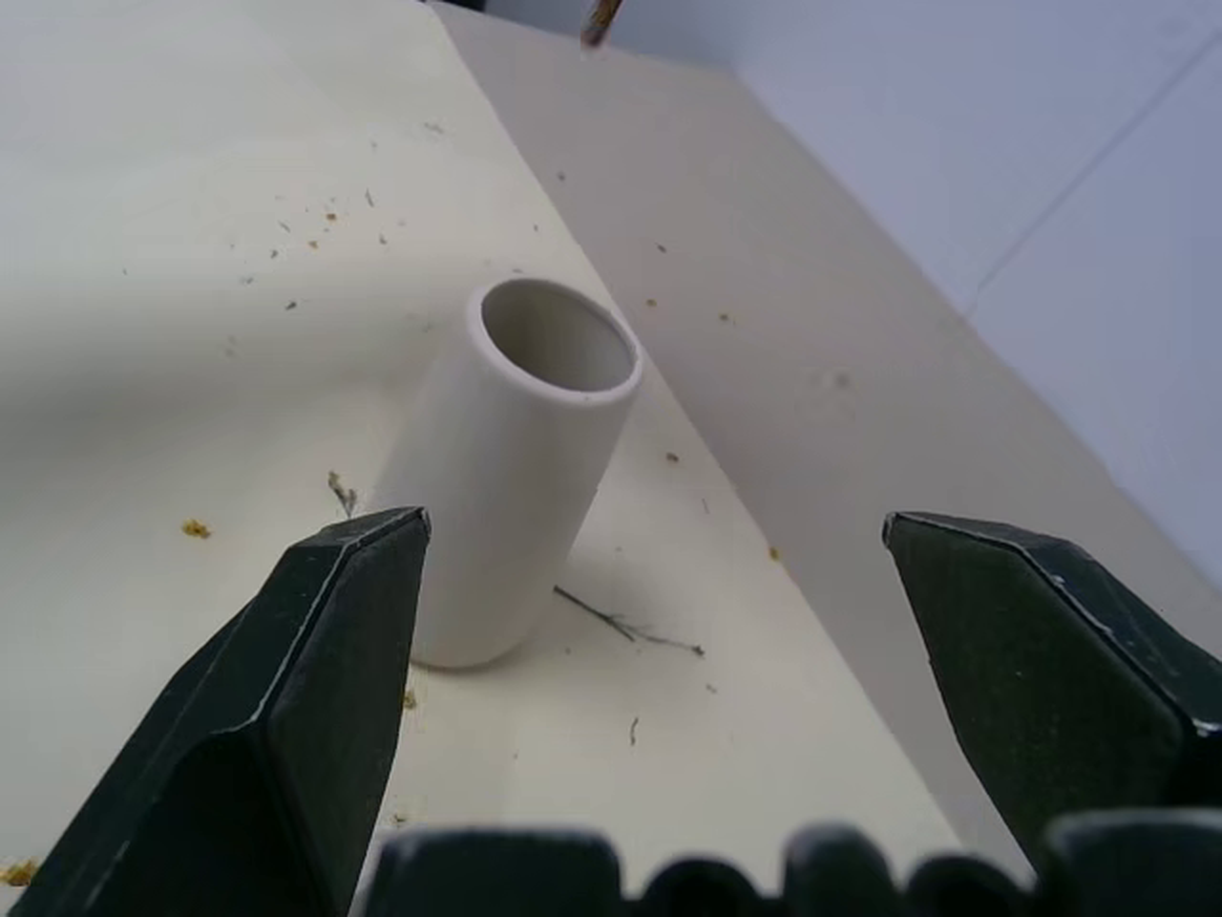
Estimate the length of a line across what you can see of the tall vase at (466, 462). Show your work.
Real size ≈ 6.9 cm
Edge pixels: (401, 432), (585, 517)
Apparent size = √((585 − 401)² + (517 − 432)²) = 203 px
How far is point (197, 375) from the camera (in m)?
0.332
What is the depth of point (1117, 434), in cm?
58.2
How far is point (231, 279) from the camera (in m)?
0.376
